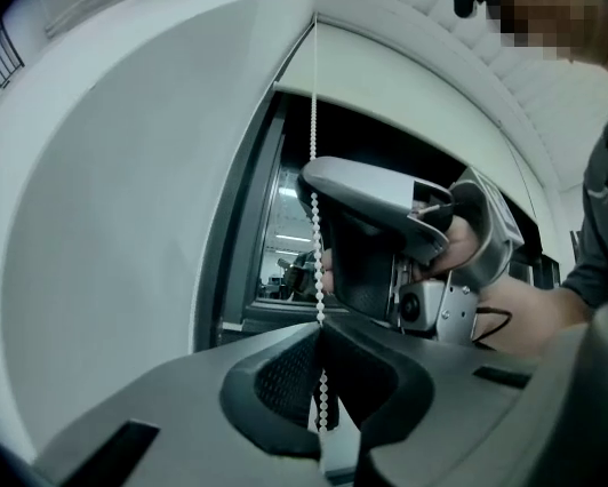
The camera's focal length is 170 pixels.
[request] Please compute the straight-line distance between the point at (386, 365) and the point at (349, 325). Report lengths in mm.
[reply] I get 37 mm.
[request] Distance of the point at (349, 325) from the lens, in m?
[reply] It's about 0.09 m away.
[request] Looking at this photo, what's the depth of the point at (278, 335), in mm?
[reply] Maybe 82 mm.
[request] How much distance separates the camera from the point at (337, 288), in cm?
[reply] 12 cm.
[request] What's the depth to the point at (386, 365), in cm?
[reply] Depth: 5 cm.
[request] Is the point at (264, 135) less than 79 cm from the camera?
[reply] yes
